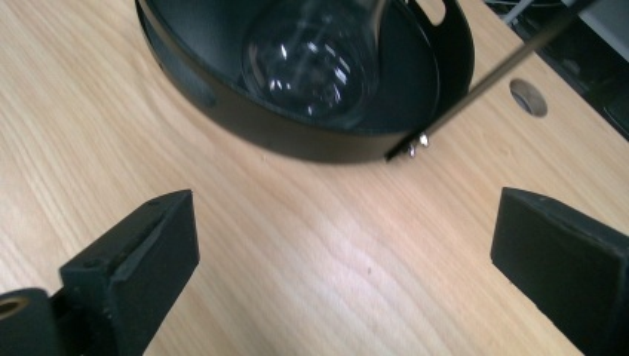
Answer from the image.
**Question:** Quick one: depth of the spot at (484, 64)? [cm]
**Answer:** about 33 cm

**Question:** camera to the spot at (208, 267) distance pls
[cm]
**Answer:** about 16 cm

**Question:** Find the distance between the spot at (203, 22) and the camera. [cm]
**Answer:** about 22 cm

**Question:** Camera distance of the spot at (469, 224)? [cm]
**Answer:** about 23 cm

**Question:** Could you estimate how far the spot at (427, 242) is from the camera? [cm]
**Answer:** about 21 cm

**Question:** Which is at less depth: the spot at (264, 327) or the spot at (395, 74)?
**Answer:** the spot at (264, 327)

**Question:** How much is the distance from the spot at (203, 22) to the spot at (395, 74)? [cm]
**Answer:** about 15 cm

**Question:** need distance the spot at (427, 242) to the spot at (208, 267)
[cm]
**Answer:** about 14 cm

